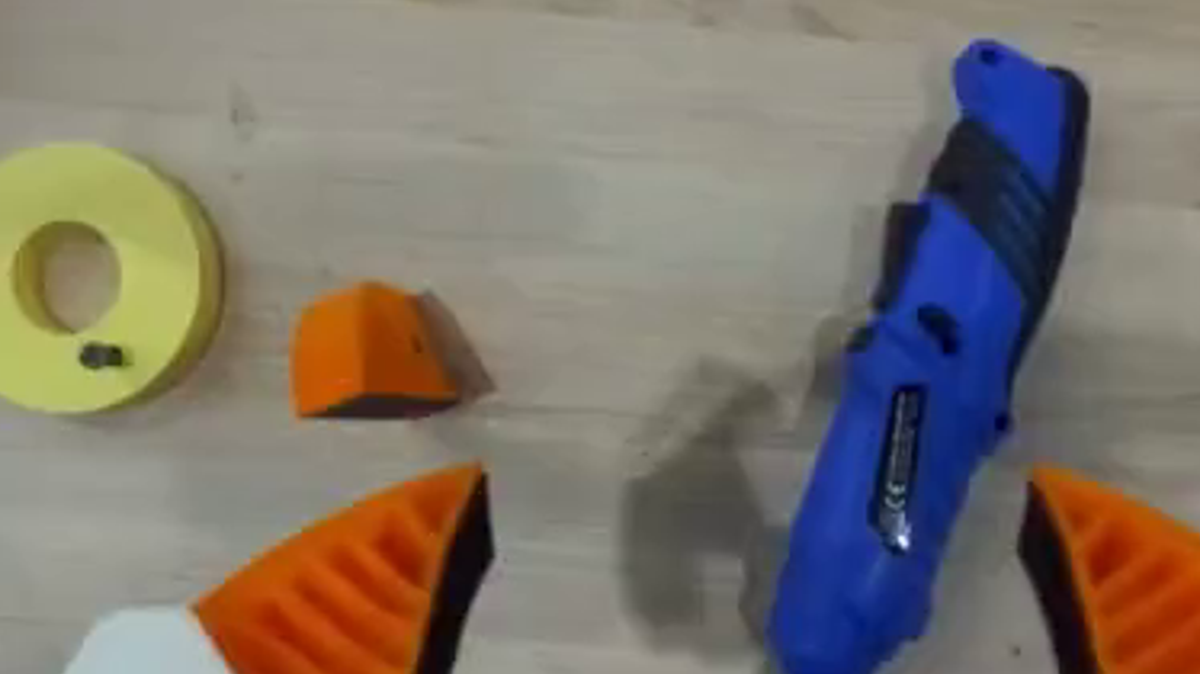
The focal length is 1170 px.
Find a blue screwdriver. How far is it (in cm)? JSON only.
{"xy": [973, 239], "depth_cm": 35.1}
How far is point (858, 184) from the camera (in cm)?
39.0
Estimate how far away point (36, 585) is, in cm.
39.9
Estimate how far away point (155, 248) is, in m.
0.381
